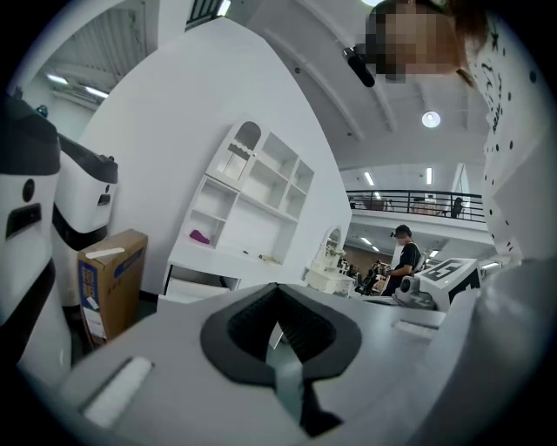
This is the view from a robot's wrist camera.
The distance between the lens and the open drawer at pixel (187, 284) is 0.57 m.
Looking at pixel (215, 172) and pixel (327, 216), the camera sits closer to pixel (215, 172).
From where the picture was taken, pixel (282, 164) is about 1.45 m away.
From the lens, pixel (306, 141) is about 1.63 m away.
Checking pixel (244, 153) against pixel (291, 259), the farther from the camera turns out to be pixel (291, 259).
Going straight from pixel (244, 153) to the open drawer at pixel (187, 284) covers 0.96 m.
